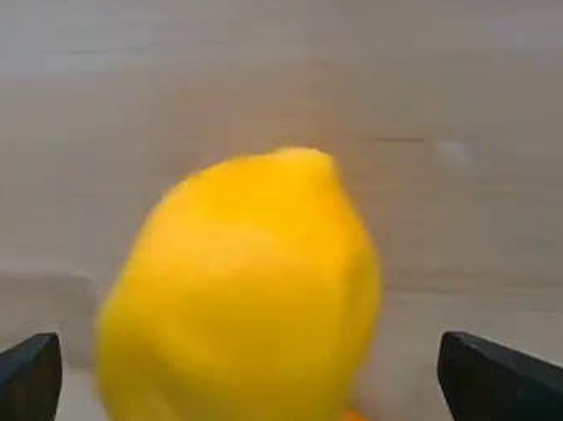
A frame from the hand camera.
(1) How far away from the fingertips is the yellow egg-sized fruit at 241,323 (cm)? Write numbers in words.
Solution: three centimetres
